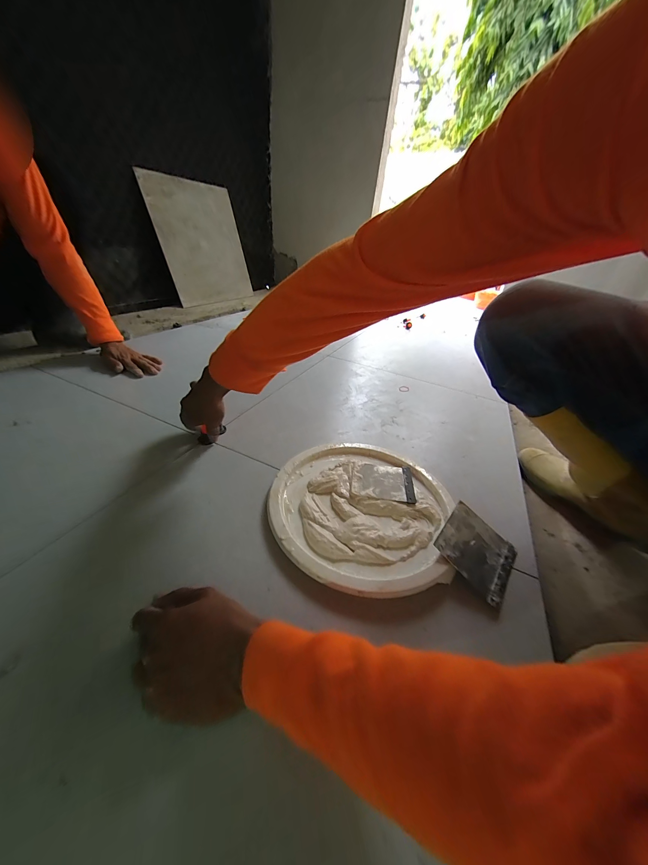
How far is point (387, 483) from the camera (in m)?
0.50
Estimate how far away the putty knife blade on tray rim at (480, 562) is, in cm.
41.1
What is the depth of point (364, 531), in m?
0.46
